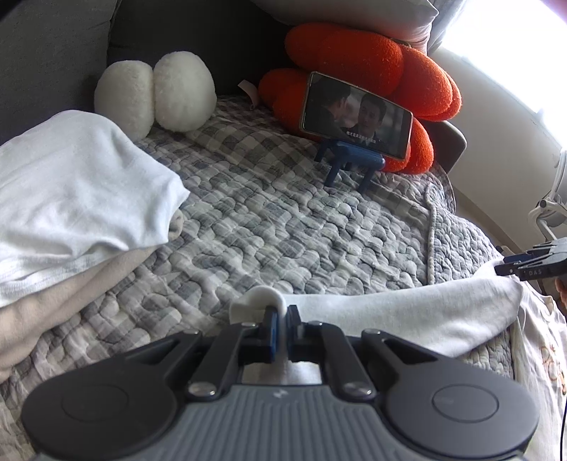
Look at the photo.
[request] how far away is the surface at (444, 171) from the camera in this shot
Report lengths in inches. Round it.
[reply] 23 inches
[request] Can you tell me whether the surface at (361, 449) or the surface at (149, 322) is closer to the camera?
[reply] the surface at (361, 449)
[request] Judging from the image, how far is the surface at (198, 184) from the surface at (444, 171) in inches? Round it.
[reply] 25 inches
